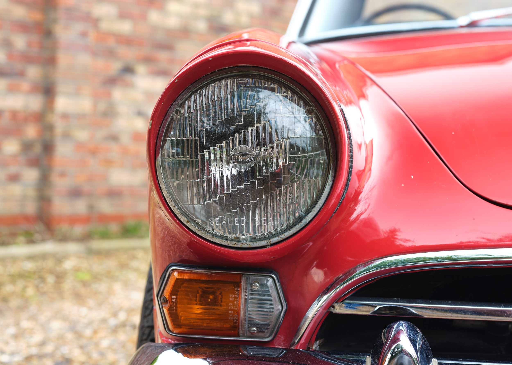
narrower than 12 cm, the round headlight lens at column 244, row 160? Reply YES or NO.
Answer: NO
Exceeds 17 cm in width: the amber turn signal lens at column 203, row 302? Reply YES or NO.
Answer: NO
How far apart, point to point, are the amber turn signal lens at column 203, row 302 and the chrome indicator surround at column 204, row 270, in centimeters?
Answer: Roughly 3.6 cm in a straight line.
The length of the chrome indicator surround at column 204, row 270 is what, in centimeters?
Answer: Approximately 12.8 cm.
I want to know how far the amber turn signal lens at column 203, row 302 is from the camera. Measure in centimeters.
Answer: About 67.1 cm.
